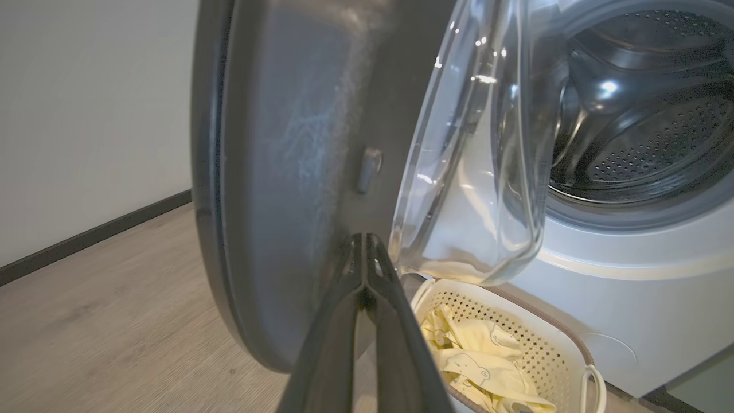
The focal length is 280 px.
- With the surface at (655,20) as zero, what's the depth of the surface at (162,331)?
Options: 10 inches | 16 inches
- 10 inches
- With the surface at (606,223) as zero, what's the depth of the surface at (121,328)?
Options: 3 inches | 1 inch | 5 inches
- 5 inches
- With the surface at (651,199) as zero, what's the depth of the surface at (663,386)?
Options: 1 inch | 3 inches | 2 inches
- 3 inches
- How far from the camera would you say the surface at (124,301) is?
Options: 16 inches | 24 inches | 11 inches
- 24 inches
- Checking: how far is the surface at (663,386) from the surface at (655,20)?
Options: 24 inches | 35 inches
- 24 inches
